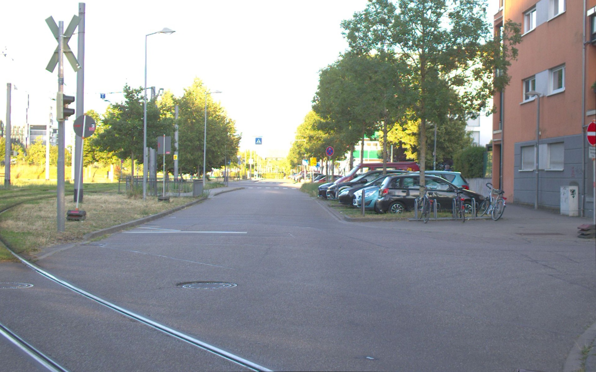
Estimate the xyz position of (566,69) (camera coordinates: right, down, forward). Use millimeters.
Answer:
(10138, -4193, 39798)

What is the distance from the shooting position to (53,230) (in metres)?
23.0

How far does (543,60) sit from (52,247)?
28.6m

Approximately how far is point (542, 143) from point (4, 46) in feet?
70.0

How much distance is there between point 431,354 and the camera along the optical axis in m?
9.08

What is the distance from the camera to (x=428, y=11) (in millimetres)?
32655

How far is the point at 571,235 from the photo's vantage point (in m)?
27.5

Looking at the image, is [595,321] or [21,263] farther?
[21,263]

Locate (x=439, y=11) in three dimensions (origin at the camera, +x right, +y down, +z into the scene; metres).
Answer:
(4.95, -5.84, 36.64)

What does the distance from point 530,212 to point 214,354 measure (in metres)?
30.3

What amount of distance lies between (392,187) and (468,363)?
2839cm

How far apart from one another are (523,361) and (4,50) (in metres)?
34.2

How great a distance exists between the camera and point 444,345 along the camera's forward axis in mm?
9684

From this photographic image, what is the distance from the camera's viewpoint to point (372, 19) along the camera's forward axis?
3441 centimetres

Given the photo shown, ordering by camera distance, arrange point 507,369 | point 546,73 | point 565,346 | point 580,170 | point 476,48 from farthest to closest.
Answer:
point 546,73 > point 580,170 > point 476,48 > point 565,346 > point 507,369

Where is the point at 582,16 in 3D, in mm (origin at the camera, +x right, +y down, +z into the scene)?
(9962, -5742, 37025)

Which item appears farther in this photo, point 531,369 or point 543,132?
point 543,132

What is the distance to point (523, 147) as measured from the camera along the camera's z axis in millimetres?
45988

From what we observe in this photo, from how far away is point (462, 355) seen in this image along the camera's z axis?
9100 millimetres

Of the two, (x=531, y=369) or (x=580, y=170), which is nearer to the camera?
(x=531, y=369)

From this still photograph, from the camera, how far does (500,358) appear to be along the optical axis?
9.11 meters

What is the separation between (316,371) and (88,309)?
381 centimetres

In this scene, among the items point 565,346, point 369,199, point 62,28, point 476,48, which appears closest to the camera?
point 565,346
